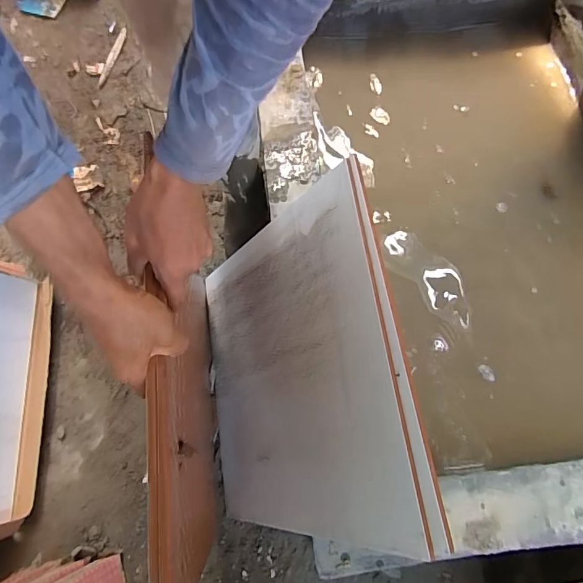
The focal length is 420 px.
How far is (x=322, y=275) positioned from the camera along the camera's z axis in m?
0.621

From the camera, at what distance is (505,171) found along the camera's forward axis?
0.939 metres

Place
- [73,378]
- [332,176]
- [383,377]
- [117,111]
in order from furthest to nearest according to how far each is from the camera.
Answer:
[117,111], [73,378], [332,176], [383,377]

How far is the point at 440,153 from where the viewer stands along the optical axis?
0.948 metres

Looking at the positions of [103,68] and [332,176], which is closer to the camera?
[332,176]

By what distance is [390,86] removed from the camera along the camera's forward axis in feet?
3.310

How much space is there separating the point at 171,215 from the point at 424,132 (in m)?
0.767

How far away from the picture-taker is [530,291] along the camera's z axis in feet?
2.749

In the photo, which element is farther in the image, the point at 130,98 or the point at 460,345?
the point at 130,98

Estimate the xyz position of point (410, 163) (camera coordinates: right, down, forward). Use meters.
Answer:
(0.269, -0.288, 0.945)

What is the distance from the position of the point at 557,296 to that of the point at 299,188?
1.827 feet

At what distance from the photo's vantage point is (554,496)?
0.659 metres

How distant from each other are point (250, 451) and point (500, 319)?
0.553 m

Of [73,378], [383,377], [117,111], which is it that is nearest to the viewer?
[383,377]

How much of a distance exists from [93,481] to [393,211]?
86.7cm

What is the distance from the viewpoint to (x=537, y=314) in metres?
0.828

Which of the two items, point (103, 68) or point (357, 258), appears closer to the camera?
point (357, 258)

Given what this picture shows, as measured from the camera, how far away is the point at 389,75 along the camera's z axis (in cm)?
101.5

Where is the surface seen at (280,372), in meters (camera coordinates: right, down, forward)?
(-0.019, 0.136, 0.706)

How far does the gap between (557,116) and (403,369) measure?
2.871 ft

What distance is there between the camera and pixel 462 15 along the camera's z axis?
1064 millimetres

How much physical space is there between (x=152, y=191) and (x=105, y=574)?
30.09 inches

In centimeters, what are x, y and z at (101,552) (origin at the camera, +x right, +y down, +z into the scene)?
(-37.4, 51.3, 82.3)
